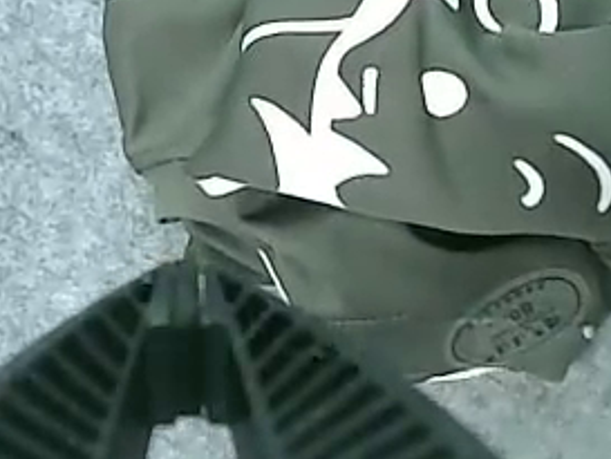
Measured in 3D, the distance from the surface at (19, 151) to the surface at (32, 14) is 4.4 cm.
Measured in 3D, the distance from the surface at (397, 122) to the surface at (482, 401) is 11.3 cm.
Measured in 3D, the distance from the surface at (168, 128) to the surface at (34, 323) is 8.2 cm.
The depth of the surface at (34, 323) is 32.1 cm.
